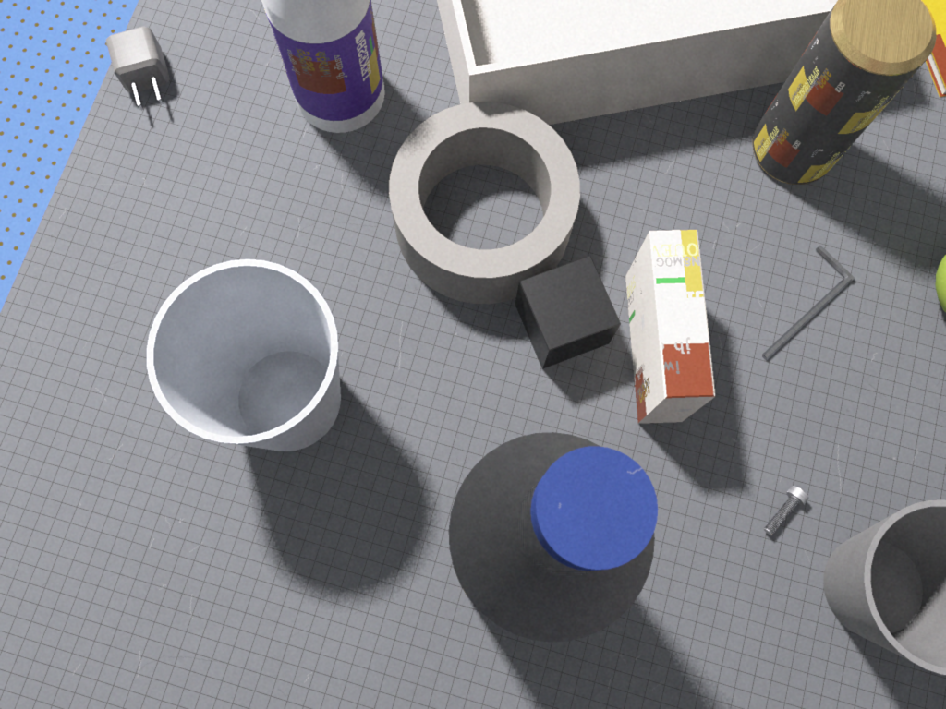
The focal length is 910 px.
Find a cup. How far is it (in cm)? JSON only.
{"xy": [247, 356], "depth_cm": 52.1}
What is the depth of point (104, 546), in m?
0.512
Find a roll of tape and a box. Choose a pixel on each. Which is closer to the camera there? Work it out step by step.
Roll of tape: pixel (492, 146), depth ≈ 54.8 cm
Box: pixel (669, 328), depth ≈ 47.1 cm
Comparison: 47.1 < 54.8
Closer to the camera: box
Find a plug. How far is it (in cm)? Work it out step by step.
Pixel: (138, 61)
Edges: (116, 75), (165, 61)
Size in the image = √((165 − 116)² + (75 − 61)²) = 51 px
True size ≈ 3.1 cm
Distance = focal length × true size / size in the image = 910 × 3.1 / 51 = 55.3 cm
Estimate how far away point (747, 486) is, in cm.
52.5
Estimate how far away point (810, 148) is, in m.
0.524
